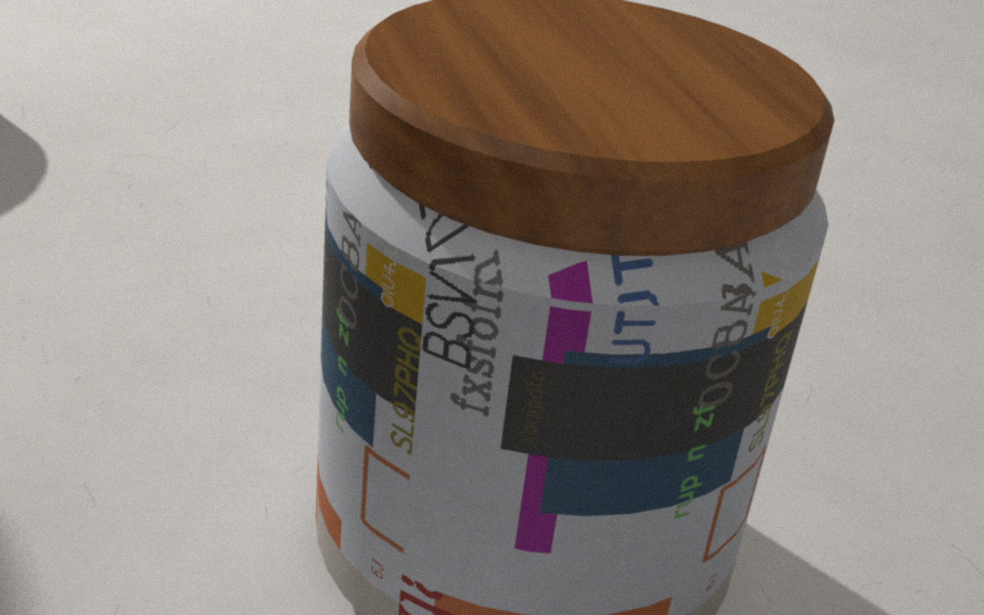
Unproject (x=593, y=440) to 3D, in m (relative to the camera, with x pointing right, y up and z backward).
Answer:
(0.015, -0.020, -0.184)

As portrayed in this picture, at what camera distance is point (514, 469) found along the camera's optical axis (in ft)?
0.616

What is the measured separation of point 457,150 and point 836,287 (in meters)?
0.219

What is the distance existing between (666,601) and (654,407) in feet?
0.150

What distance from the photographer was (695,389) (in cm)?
18.4

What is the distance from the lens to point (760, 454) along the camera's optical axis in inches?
8.34

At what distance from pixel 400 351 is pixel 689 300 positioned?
45mm

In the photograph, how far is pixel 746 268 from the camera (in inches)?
7.05

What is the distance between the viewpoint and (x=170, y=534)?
24.3 cm

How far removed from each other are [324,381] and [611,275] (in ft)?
0.218

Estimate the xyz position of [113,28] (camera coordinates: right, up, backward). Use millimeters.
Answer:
(-151, 111, -482)

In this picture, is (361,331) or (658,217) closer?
(658,217)

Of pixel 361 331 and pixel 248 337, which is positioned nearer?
pixel 361 331

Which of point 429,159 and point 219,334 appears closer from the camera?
point 429,159

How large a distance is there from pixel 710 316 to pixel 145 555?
12.6 cm

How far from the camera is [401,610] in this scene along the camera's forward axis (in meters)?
0.212

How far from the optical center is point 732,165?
16.9cm

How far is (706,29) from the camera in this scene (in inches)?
8.59

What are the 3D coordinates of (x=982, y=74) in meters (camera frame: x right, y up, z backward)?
(0.220, 0.105, -0.543)

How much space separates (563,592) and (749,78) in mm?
90

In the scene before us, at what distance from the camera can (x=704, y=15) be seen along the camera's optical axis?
57.6 cm

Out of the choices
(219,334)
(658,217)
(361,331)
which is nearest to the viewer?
(658,217)

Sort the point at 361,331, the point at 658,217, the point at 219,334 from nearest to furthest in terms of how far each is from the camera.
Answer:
the point at 658,217 → the point at 361,331 → the point at 219,334
